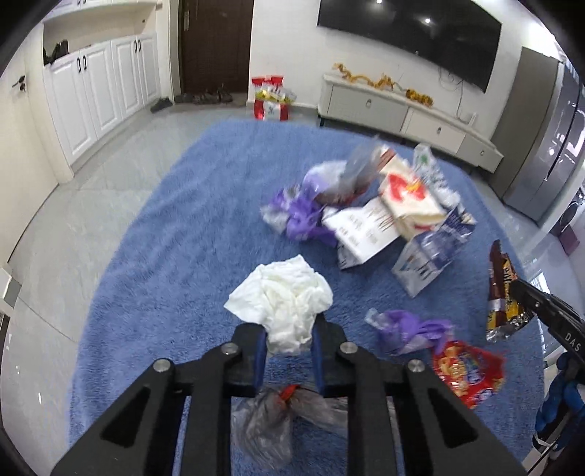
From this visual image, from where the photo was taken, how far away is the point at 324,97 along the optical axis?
1286mm

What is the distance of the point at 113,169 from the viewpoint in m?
1.065

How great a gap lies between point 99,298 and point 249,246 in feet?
0.538

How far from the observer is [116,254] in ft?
0.612

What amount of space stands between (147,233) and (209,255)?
8.3 centimetres

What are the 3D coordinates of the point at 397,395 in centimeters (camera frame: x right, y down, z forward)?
(4.0, 5.5, 6.3)

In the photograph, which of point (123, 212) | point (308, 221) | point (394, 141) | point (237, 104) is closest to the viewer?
point (308, 221)

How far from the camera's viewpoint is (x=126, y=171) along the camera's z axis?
1.053 metres

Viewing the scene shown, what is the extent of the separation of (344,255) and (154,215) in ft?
0.694

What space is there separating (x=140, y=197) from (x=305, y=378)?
1127 millimetres

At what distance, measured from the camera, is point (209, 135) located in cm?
34.6

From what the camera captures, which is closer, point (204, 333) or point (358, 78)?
point (204, 333)

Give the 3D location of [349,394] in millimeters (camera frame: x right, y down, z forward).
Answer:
(20, 50, 62)

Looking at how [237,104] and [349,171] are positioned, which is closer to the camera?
[349,171]

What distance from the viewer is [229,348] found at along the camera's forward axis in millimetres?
76

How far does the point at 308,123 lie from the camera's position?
1.541 m

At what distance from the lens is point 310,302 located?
0.354ft
